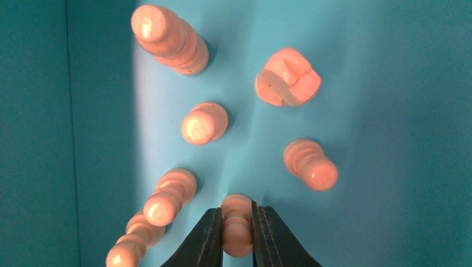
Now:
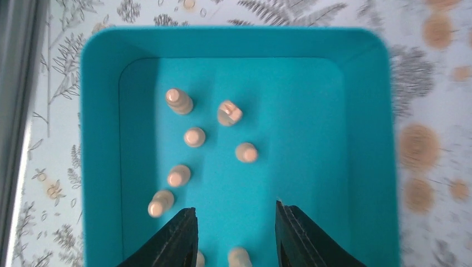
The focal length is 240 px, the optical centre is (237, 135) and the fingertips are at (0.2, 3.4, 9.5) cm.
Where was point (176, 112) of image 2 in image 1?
[169, 68]
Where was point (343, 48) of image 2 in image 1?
out of view
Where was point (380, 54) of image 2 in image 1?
out of view
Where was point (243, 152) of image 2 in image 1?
[303, 163]
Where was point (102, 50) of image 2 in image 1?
out of view
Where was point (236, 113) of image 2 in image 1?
[308, 82]
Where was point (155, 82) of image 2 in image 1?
[136, 4]
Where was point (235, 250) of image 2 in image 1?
out of view
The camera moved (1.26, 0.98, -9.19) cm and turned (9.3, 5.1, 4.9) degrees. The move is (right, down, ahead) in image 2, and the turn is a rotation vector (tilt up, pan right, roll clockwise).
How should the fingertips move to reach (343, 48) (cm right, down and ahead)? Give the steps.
In image 1: out of view, so can't triangulate
Estimated depth: about 17.4 cm
Right of the camera = (x - centre x) * depth / focal length = (343 - 237) * 17.4 / 240 = 7.7 cm
Down from the camera = (y - centre y) * depth / focal length = (48 - 135) * 17.4 / 240 = -6.3 cm
Offset = (right, down, depth) - fingertips = (7.7, -6.3, 17.4) - (0.2, 3.4, 9.5) = (7.5, -9.7, 7.9) cm
If I closed now, would that point be between the fingertips? no
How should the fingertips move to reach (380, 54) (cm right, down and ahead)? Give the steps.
In image 1: out of view, so can't triangulate
Estimated depth: about 15.0 cm
Right of the camera: about 9.1 cm
Down from the camera: about -5.1 cm
Offset = (right, down, depth) - fingertips = (9.1, -5.1, 15.0) - (0.2, 3.4, 9.5) = (8.9, -8.5, 5.5) cm
If I closed now, would that point be between the fingertips? no
